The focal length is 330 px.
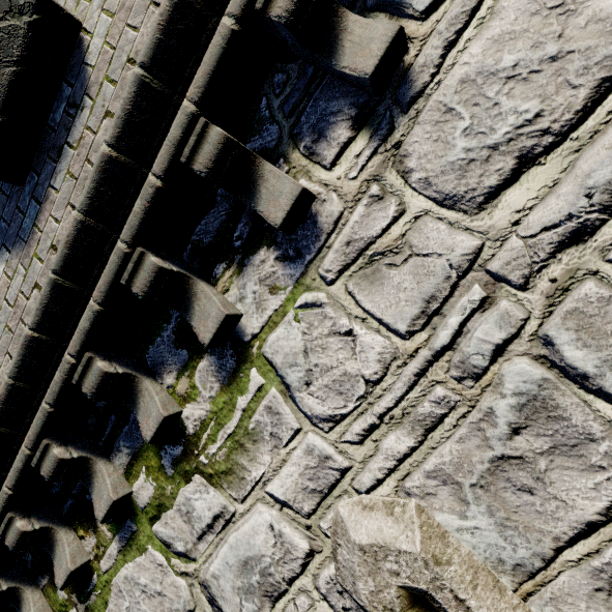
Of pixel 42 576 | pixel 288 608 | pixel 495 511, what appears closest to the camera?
pixel 495 511

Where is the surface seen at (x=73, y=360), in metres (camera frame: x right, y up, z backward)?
(-1.88, -0.44, -2.72)

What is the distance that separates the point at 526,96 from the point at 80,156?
2.96m

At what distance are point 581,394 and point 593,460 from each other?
330 millimetres

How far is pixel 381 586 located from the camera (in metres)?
1.94

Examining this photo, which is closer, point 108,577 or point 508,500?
point 508,500

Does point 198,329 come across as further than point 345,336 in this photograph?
Yes

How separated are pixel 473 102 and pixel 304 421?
220 cm

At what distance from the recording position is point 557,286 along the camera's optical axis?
5.47ft

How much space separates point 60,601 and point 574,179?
5.68 meters

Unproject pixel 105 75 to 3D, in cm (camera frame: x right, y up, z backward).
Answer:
(-142, 164, -241)

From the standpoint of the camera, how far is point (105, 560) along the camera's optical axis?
318cm

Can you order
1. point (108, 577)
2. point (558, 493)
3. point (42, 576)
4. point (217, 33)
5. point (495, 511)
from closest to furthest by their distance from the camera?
point (558, 493), point (495, 511), point (217, 33), point (108, 577), point (42, 576)

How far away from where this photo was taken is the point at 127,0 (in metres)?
2.30

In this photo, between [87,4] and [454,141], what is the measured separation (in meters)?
2.81

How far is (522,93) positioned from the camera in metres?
1.73

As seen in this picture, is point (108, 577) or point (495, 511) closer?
point (495, 511)

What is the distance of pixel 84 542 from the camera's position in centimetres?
331

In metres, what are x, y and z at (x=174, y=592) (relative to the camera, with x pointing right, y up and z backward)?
(-1.11, -2.42, -2.81)

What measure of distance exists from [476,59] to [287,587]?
3579 millimetres

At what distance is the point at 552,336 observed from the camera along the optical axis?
5.51ft

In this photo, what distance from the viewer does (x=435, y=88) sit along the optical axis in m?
1.91

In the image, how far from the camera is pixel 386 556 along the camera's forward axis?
192 centimetres
